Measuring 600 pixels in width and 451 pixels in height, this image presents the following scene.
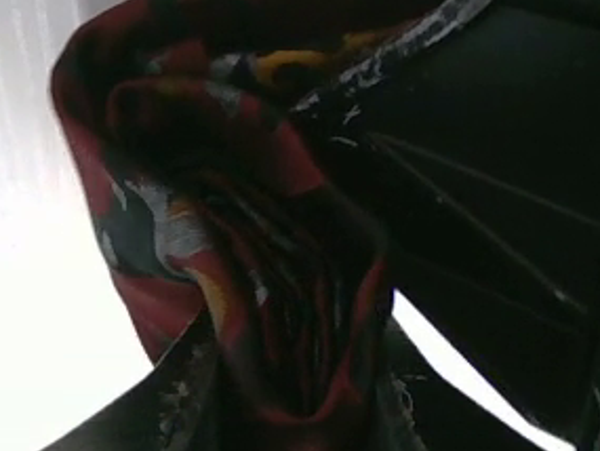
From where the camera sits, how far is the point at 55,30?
0.16 meters

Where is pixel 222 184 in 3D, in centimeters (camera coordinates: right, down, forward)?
(-1.4, -0.8, 14.7)

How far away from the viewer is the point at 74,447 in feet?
0.28

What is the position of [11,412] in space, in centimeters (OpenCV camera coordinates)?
(-8.9, 5.7, 25.2)

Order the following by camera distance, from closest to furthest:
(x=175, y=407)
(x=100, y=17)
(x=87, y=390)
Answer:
1. (x=175, y=407)
2. (x=100, y=17)
3. (x=87, y=390)

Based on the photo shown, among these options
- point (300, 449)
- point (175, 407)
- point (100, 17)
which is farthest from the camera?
point (100, 17)

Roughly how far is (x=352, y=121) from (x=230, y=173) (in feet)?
0.08

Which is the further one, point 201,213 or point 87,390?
point 87,390

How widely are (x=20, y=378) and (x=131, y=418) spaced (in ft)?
0.53

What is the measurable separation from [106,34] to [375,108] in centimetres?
5.3

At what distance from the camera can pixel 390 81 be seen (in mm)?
138

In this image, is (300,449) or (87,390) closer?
(300,449)

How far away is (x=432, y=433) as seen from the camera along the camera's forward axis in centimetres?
8.9

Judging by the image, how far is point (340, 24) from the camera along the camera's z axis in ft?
0.51

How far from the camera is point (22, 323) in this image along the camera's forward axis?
0.736ft

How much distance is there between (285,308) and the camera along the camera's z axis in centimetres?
13.3

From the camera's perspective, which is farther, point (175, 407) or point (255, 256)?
point (255, 256)

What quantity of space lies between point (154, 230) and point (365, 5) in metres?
0.06

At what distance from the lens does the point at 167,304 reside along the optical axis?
14.6 cm

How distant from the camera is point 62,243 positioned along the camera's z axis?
0.20 meters

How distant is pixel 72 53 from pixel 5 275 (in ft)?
0.26

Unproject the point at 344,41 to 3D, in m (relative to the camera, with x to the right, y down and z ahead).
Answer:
(0.008, -0.035, 0.155)
